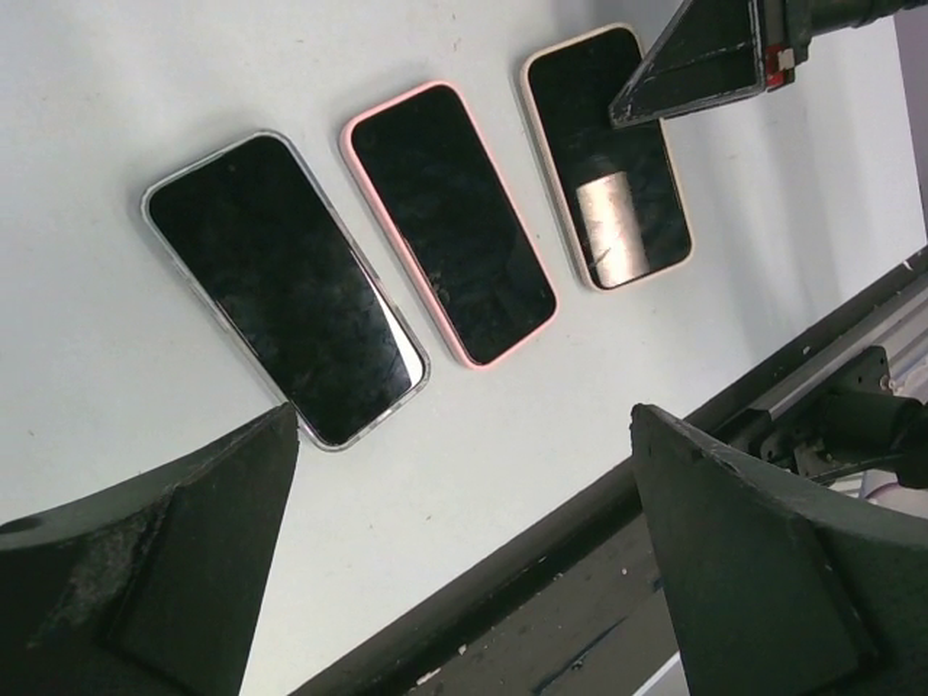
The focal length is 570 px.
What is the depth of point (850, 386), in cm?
50.0
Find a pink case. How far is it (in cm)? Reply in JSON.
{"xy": [400, 247], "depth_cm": 29.7}
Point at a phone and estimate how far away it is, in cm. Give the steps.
Pixel: (247, 224)
Edges: (205, 160), (379, 422)
Size in the image = √((379 − 205)² + (422 − 160)²) = 315 px
True size ≈ 14.9 cm
Distance from the camera = focal length × true size / size in the image = 570 × 14.9 / 315 = 27.0 cm
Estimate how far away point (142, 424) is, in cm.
25.2
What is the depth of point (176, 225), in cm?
24.7
